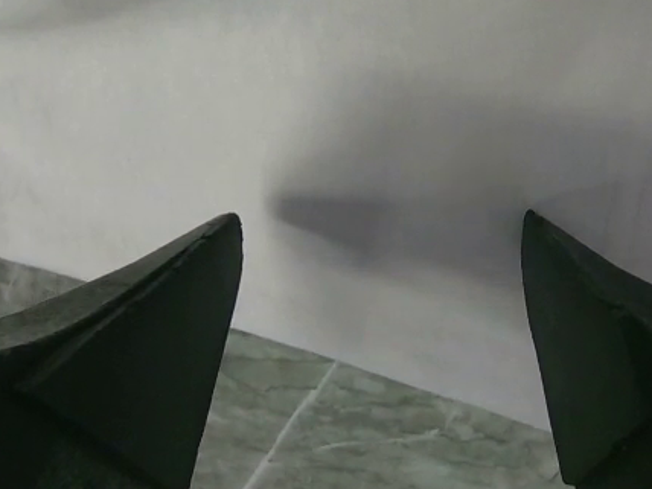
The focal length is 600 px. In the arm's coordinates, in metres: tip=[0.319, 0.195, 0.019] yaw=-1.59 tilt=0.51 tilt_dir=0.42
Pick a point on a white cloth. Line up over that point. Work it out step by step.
White cloth: pixel (380, 23)
Going straight down, the gripper lands at: (388, 214)
Offset right in the picture ~ -0.001 m
Offset up in the picture ~ 0.050 m
Picture right, in the arm's axes = (cos(yaw), sin(yaw)) = (cos(-1.59), sin(-1.59)) = (-0.019, -1.000)
Picture up, in the arm's axes = (-sin(yaw), cos(yaw)) = (1.000, -0.019)
Move = offset right * picture right + offset up * picture up = -0.001 * (-0.019, -1.000) + 0.050 * (1.000, -0.019) = (0.050, 0.000) m
Target = tip + move = (0.319, 0.195) + (0.050, 0.000) = (0.369, 0.195) m
Distance to move = sqrt(0.050**2 + 0.000**2) = 0.050 m
Lined up already (within 0.02 m)? 0.050 >= 0.02, so no
